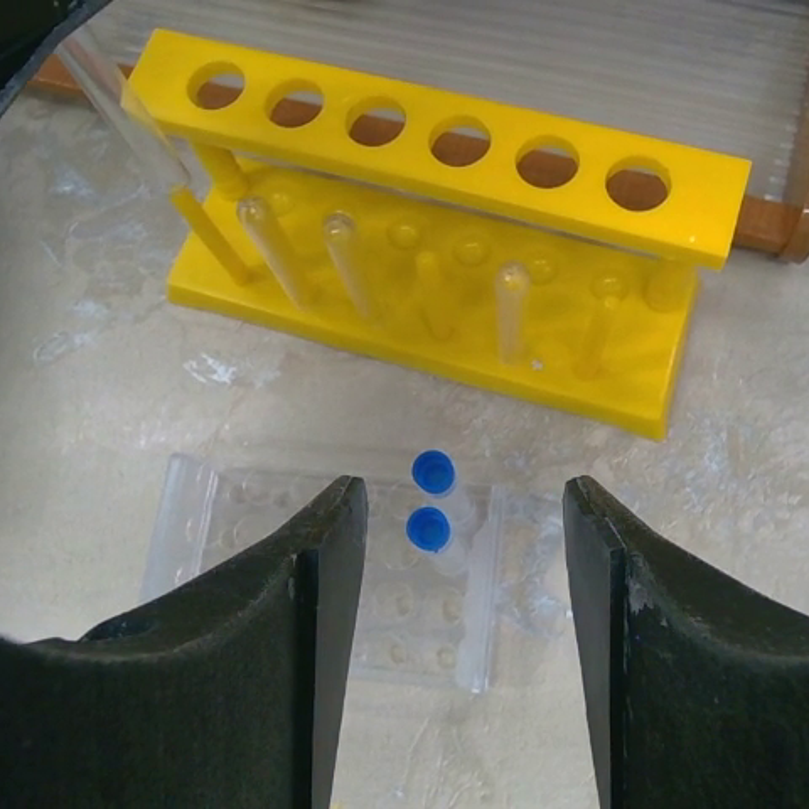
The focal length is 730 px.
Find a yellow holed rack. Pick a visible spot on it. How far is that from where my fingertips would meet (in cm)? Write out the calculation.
Where the fingertips would meet: at (464, 492), depth: about 15.0 cm
Yellow holed rack: at (471, 236), depth: about 32.9 cm
Ahead = object depth - fingertip depth = 32.9 - 15.0 = 17.9 cm
Right of the fingertips: about 0.1 cm
Down from the fingertips: about -9.6 cm
Straight-line distance = sqrt(ahead^2 + right^2 + down^2) = sqrt(17.9^2 + 0.1^2 + (-9.6)^2) = 20.3 cm
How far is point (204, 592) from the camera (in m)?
0.088
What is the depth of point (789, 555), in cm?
29.5
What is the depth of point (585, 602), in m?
0.122
